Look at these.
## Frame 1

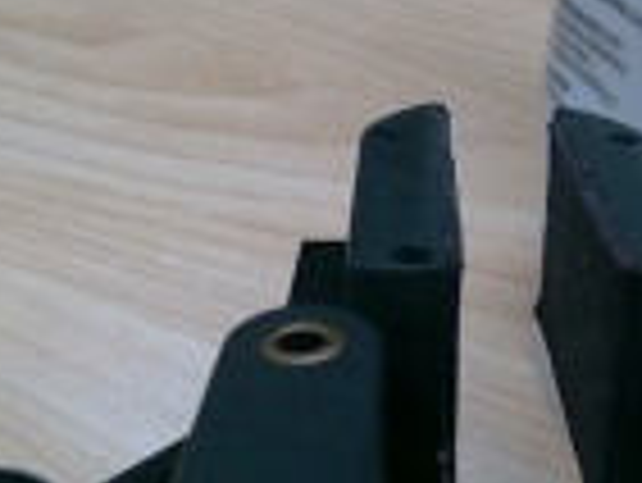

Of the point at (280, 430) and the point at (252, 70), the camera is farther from the point at (252, 70).
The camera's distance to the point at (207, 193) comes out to 229 millimetres.
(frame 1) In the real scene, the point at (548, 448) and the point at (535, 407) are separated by 9 millimetres, point to point.
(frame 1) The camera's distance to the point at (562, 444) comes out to 180 millimetres.
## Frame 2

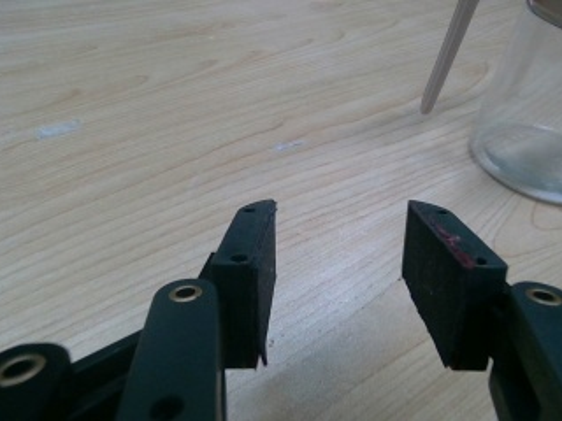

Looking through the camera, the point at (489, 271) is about 68 millimetres away.
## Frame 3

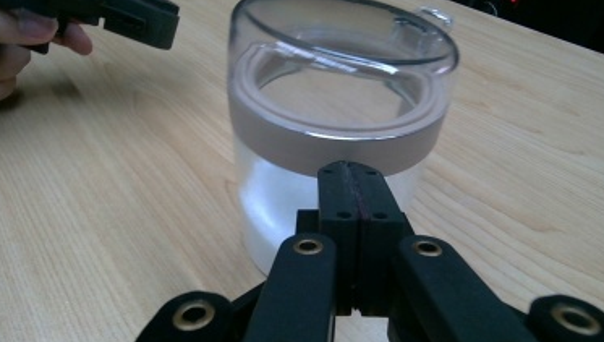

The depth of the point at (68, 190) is 203 millimetres.
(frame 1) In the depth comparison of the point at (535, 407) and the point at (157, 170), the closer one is the point at (535, 407).
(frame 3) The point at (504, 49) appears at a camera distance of 391 millimetres.
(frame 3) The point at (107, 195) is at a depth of 202 millimetres.
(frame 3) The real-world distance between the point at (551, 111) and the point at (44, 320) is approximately 376 millimetres.
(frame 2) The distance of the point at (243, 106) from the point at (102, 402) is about 200 millimetres.
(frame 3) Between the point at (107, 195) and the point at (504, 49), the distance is 417 millimetres.
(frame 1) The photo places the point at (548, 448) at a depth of 179 millimetres.
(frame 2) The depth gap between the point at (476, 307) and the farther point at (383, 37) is 247 millimetres.
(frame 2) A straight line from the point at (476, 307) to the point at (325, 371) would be 67 millimetres long.
